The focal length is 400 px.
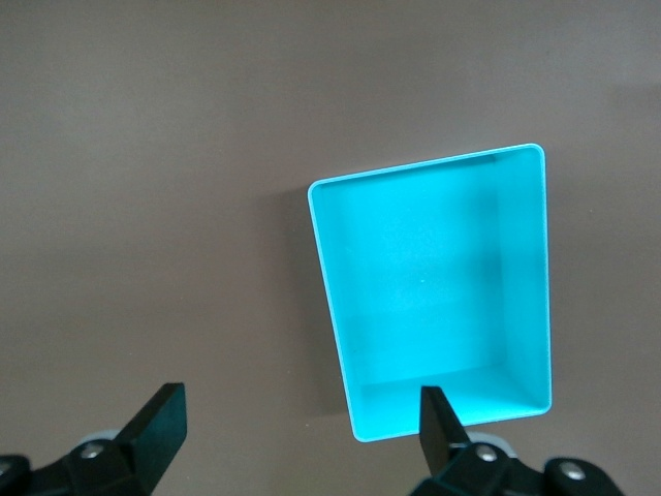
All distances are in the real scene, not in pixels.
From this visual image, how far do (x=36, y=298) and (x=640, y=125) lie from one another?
2.663ft

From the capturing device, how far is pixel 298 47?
463 millimetres

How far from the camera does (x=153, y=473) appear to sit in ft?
0.401

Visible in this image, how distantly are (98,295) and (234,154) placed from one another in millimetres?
267

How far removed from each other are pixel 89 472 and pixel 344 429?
0.544m

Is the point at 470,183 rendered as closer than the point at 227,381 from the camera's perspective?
Yes

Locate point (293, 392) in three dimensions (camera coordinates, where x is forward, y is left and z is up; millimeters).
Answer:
(575, 57, -205)

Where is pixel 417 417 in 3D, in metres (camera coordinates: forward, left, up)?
(0.500, -0.106, -0.211)

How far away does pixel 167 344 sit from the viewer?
1.816ft

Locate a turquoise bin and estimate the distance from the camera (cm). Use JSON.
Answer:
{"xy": [433, 280], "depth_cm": 53.5}

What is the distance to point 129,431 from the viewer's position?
0.116m

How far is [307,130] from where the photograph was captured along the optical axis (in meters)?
0.486

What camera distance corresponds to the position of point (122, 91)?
0.472 metres

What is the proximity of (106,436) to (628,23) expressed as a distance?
0.878m

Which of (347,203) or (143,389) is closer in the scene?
(347,203)

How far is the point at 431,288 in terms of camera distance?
53.8 cm

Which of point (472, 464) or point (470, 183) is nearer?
point (472, 464)

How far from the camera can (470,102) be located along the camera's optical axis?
48.1 cm
